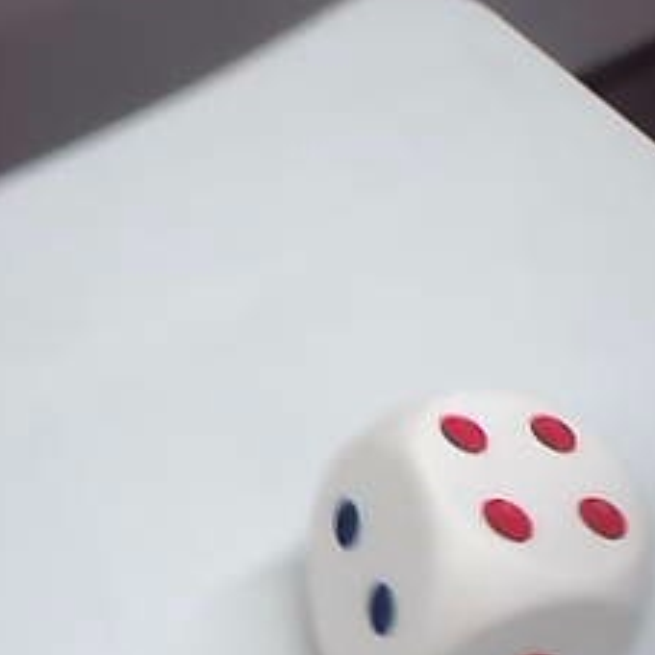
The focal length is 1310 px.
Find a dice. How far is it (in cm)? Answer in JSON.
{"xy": [477, 535], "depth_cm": 35.0}
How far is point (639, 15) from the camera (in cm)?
164.9
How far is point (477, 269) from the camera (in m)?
0.56
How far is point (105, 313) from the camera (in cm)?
48.9
